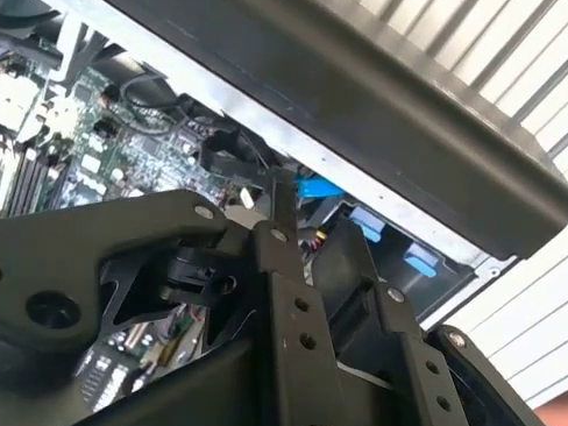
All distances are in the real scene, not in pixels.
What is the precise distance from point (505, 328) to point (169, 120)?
0.352m

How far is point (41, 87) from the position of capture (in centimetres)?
35.9

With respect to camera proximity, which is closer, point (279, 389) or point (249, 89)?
point (279, 389)

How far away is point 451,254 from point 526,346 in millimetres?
305

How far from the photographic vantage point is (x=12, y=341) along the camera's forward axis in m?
0.062

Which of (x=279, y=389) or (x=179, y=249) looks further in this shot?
(x=179, y=249)

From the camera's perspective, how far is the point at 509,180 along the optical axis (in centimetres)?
17.6

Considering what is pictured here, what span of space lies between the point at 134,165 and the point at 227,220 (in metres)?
0.282

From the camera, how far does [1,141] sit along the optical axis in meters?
0.387

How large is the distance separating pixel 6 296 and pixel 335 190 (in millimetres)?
145

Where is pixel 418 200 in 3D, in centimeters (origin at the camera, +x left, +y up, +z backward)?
(-5.4, 0.5, -18.5)

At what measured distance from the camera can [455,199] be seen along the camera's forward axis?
18.2 centimetres

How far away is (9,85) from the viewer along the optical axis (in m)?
0.362

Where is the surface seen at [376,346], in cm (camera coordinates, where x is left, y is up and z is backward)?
(-2.2, -3.1, -10.6)

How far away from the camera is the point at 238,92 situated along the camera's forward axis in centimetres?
17.5

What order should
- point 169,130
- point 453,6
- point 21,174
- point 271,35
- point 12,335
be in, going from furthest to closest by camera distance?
point 21,174 → point 169,130 → point 453,6 → point 271,35 → point 12,335

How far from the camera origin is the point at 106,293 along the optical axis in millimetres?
93

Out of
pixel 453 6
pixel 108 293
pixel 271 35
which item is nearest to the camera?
pixel 108 293

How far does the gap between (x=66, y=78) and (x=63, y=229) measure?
0.454 feet

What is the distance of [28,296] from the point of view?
6.8 centimetres

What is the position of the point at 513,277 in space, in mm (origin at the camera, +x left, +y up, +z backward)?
(-199, -56, -390)

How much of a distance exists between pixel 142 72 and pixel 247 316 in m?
0.297
